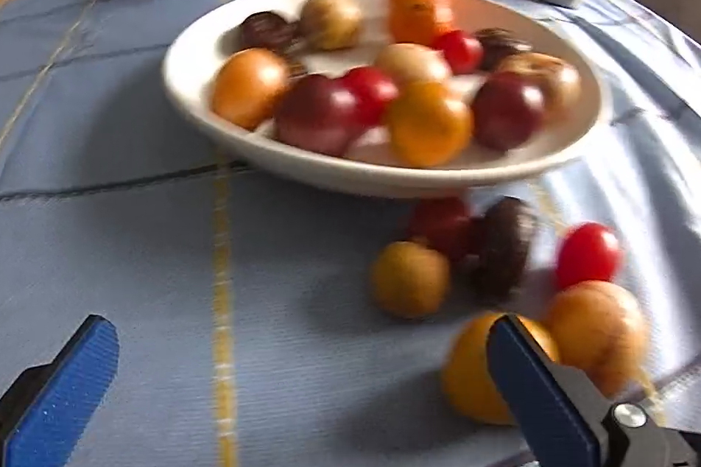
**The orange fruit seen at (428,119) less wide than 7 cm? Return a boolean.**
True

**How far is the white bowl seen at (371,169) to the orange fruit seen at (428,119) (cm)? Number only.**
4.4

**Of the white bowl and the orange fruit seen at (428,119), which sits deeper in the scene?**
orange fruit

